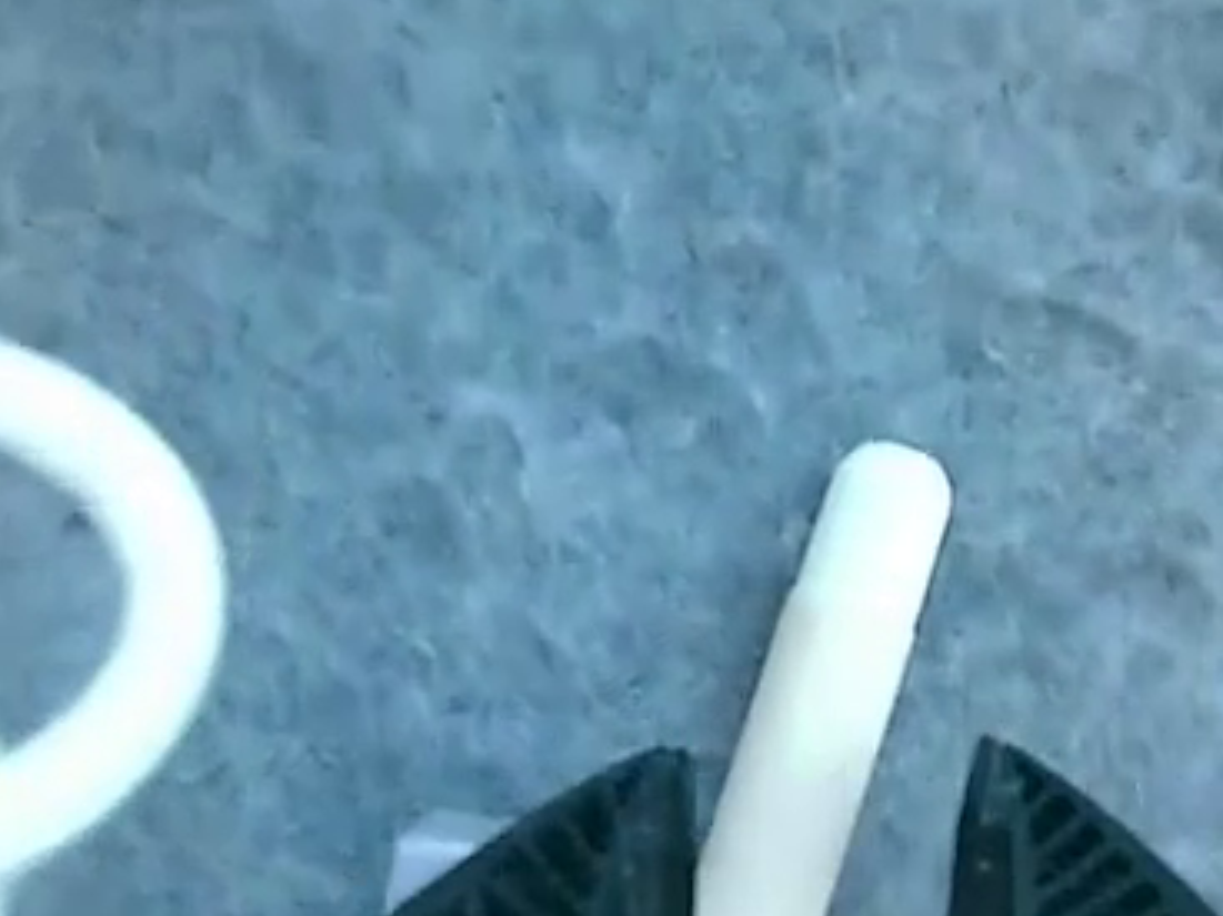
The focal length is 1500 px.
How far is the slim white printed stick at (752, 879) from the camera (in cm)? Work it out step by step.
Real size ≈ 1.2 cm
Endpoints: (702, 863), (829, 904)
Size in pixels = sqrt((829 - 702)^2 + (904 - 863)^2) = 133 px
Distance from the camera = focal length * real size / size in pixels = 1500 * 1.2 / 133 = 13.5 cm
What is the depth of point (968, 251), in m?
0.14
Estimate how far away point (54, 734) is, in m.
0.14
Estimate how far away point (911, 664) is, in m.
0.14
